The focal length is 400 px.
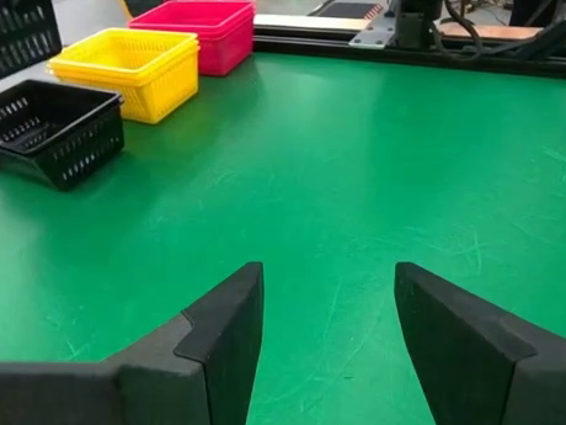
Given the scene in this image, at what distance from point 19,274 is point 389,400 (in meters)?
0.29

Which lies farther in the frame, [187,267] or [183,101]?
[183,101]

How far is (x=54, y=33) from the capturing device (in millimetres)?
330

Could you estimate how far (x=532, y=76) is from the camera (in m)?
0.47

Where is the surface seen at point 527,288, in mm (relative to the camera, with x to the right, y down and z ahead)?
(156, 49, 250)

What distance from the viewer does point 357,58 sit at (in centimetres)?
55.2

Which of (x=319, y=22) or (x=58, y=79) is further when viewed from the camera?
(x=319, y=22)

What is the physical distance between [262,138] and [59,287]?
0.771 feet

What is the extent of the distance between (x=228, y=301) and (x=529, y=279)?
24.8 centimetres

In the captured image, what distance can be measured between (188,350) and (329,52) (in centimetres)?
57.0

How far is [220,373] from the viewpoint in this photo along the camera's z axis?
70 millimetres

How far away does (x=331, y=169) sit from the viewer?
0.37m

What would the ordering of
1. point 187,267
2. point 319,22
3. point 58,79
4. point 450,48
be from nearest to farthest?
1. point 187,267
2. point 58,79
3. point 450,48
4. point 319,22

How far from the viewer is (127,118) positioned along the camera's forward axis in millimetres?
482

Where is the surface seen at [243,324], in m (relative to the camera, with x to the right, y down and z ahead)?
(-0.008, 0.024, 0.084)

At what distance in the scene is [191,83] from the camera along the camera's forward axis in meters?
0.50

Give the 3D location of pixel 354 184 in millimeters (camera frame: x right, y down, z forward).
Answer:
(63, -25, 350)

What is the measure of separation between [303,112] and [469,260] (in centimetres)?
25.8

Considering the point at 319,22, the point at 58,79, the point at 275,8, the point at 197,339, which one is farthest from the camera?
the point at 275,8

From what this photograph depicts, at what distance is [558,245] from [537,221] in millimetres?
26

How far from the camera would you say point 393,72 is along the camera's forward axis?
1.686ft

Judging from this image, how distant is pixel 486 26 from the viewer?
582 mm

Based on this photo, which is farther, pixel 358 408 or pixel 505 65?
pixel 505 65
